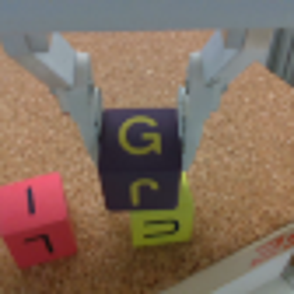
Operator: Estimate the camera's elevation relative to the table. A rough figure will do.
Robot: 20 cm.
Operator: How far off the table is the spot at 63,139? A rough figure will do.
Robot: 0 cm.
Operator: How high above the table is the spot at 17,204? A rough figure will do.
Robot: 4 cm.
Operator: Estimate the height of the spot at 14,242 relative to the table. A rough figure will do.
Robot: 3 cm.
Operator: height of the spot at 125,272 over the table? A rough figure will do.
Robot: 0 cm.
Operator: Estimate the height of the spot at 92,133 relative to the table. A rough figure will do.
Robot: 8 cm.
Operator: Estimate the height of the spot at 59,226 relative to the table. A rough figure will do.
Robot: 3 cm.
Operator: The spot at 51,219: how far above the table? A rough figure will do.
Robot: 4 cm.
